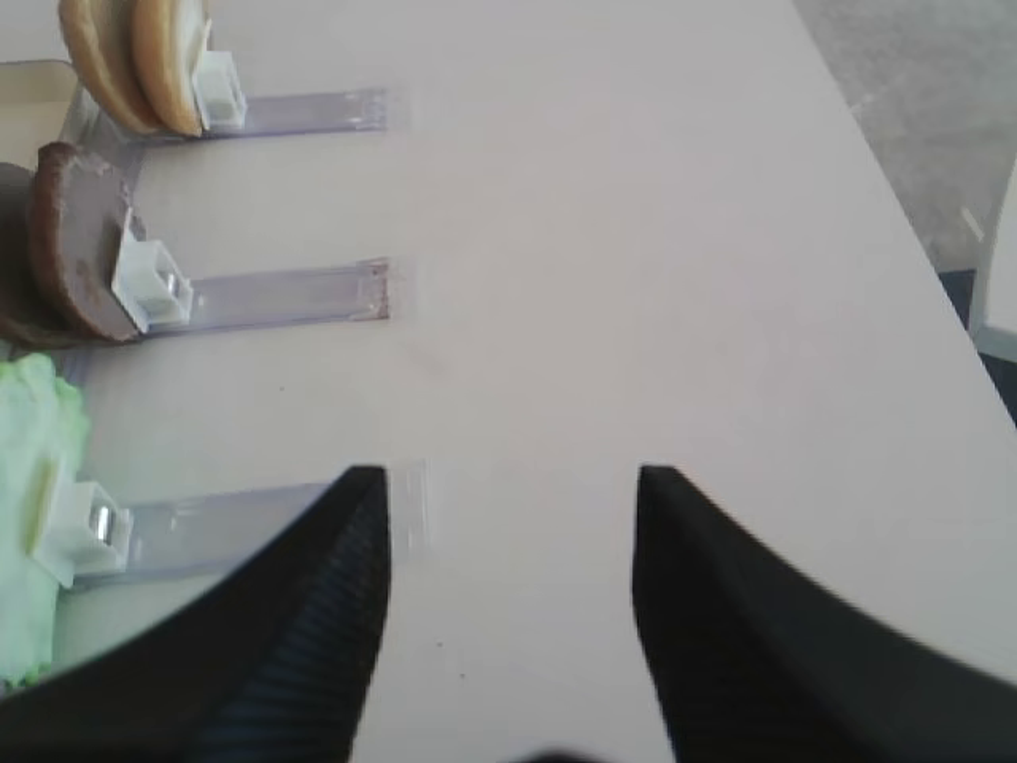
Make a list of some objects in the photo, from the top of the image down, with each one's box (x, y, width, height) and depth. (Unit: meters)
1. bread slice: [59, 0, 105, 135], 0.398 m
2. bread slice: [132, 0, 76, 137], 0.413 m
3. white plastic block: [192, 21, 56, 109], 0.463 m
4. clear plastic strip: [60, 87, 329, 101], 0.495 m
5. bread slice: [27, 143, 113, 200], 0.338 m
6. white plastic block: [111, 210, 83, 124], 0.373 m
7. clear plastic strip: [148, 261, 241, 76], 0.412 m
8. clear plastic strip: [51, 347, 41, 42], 0.387 m
9. clear plastic strip: [388, 461, 46, 103], 0.337 m
10. white plastic block: [32, 464, 101, 124], 0.298 m
11. clear plastic strip: [73, 485, 254, 106], 0.336 m

